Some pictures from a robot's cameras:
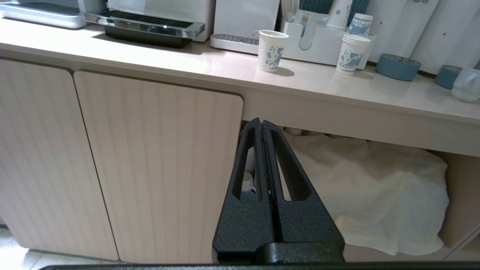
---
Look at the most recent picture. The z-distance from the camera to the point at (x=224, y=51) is seventy-three centimetres.
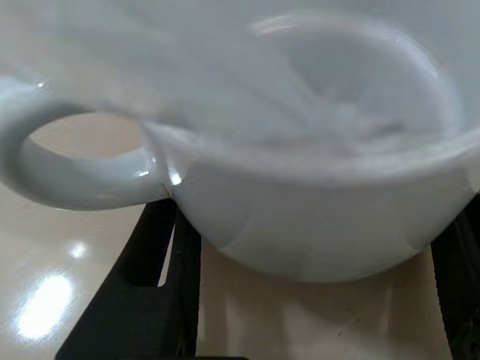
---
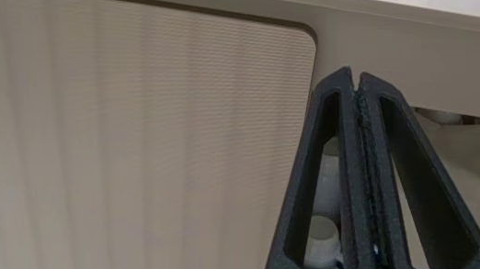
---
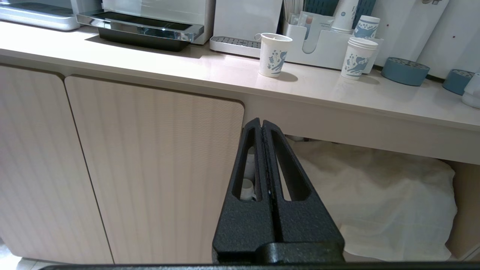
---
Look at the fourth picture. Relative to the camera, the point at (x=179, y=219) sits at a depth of seventy-seven centimetres.
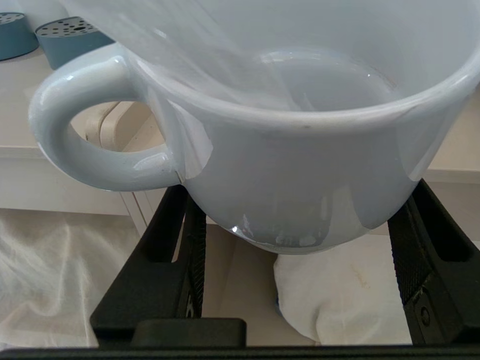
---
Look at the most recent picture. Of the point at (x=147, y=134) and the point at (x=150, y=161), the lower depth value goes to the point at (x=150, y=161).
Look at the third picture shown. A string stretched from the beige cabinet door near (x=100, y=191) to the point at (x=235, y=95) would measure twenty centimetres.
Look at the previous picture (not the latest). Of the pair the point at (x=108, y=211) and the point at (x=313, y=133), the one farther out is the point at (x=108, y=211).
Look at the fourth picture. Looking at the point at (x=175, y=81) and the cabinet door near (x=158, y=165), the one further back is the cabinet door near (x=158, y=165).
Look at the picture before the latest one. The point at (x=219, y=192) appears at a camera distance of sixty-nine centimetres.
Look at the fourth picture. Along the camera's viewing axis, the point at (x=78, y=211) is seventy-eight centimetres out.
